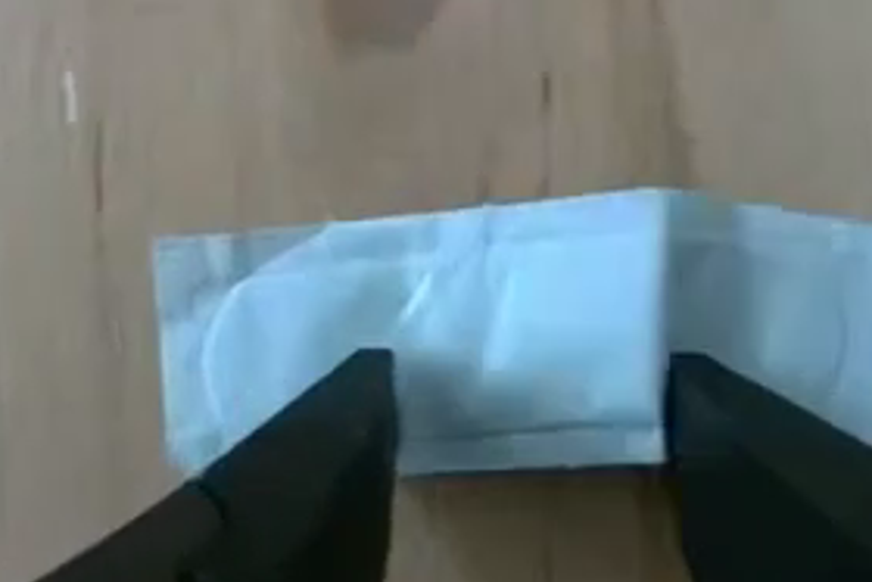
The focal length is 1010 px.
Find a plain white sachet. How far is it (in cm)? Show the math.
Position in the image: (534, 300)
Opposite edges: (548, 199), (554, 466)
Span in pixels = √((554 - 548)² + (466 - 199)²) = 267 px
Physical span ≈ 2.6 cm
Distance = focal length · physical span / span in pixels = 1010 · 2.6 / 267 = 9.8 cm
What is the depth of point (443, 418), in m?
0.103
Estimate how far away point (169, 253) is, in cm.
11.1
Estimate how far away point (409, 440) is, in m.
0.103
